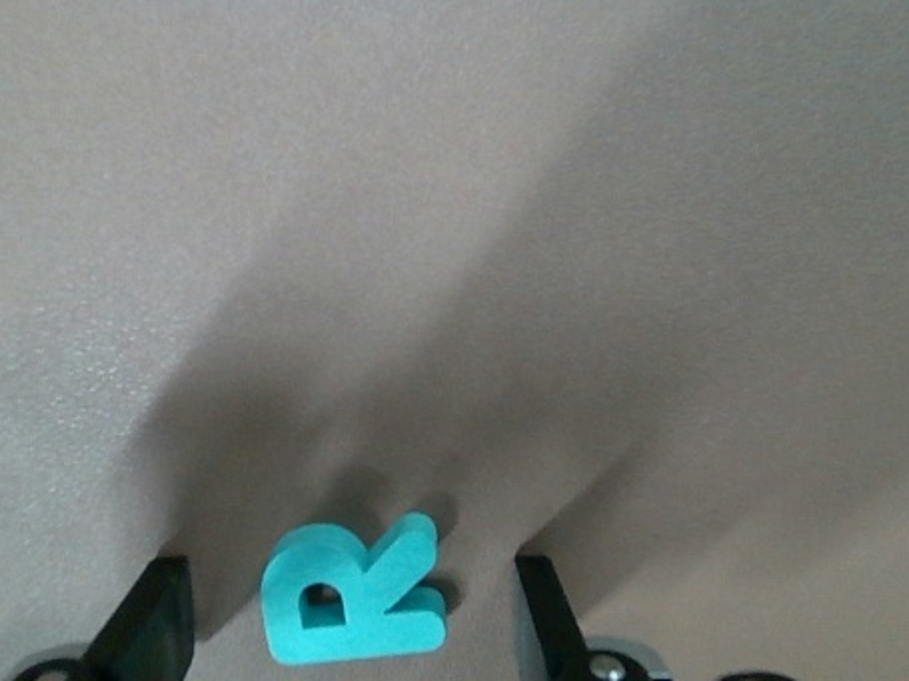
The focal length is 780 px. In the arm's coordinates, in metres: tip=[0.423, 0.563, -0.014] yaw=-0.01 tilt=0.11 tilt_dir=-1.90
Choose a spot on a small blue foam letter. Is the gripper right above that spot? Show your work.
Small blue foam letter: pixel (384, 614)
Going straight down, the gripper lands at: (353, 584)
Offset right in the picture ≈ 0.008 m
Offset up in the picture ≈ 0.004 m
Picture right, in the arm's axes = (cos(yaw), sin(yaw)) = (cos(-0.01), sin(-0.01)) = (1.000, -0.010)
Picture up, in the arm's axes = (-sin(yaw), cos(yaw)) = (0.010, 1.000)
Move = offset right * picture right + offset up * picture up = 0.008 * (1.000, -0.010) + 0.004 * (0.010, 1.000) = (0.008, 0.004) m
New position = tip + move = (0.423, 0.563) + (0.008, 0.004) = (0.431, 0.567) m
Distance to move = sqrt(0.008^2 + 0.004^2) = 0.009 m
Lined up (within 0.02 m)? 0.009 < 0.02, so yes
